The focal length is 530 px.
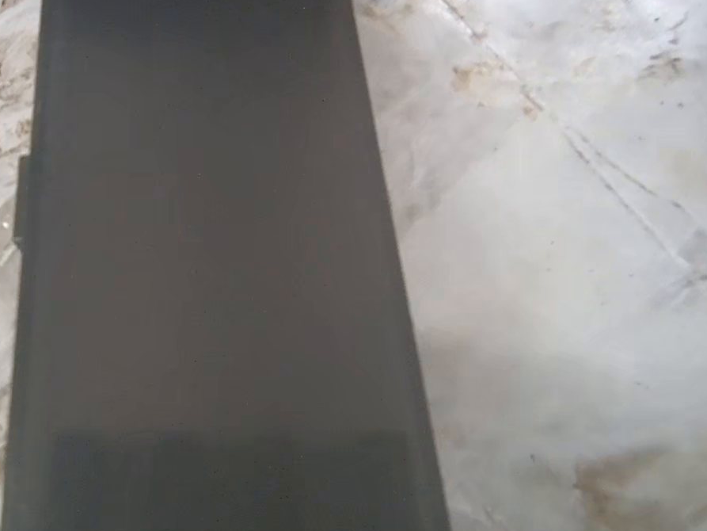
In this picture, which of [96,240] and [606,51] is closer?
[96,240]

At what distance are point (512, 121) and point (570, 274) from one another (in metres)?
0.049

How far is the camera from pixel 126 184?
0.103 m

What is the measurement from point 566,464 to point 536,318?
0.123 feet

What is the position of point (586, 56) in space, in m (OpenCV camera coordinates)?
(0.072, -0.062, 0.195)

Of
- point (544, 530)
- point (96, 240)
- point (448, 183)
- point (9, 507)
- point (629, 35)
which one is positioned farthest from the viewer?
point (629, 35)

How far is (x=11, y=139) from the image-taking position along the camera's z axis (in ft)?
0.549

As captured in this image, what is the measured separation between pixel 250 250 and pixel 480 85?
0.117m

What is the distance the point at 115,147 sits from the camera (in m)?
0.106

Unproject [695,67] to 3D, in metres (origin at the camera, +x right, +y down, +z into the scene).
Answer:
(0.104, -0.057, 0.197)

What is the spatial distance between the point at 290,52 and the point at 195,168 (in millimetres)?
34

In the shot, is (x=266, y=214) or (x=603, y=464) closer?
(x=266, y=214)

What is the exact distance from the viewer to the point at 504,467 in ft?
0.502

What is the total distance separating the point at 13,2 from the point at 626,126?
8.54 inches

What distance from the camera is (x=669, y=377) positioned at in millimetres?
165

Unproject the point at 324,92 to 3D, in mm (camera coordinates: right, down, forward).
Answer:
(-7, -35, 119)

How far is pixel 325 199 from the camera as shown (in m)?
0.109

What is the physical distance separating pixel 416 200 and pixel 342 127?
62 millimetres

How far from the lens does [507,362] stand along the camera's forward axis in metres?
0.162

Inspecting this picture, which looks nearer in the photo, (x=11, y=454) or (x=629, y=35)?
(x=11, y=454)

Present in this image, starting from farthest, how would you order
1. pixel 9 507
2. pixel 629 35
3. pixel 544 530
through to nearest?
pixel 629 35 > pixel 544 530 > pixel 9 507

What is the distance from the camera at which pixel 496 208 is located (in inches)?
6.93

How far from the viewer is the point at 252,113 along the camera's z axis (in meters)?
0.114
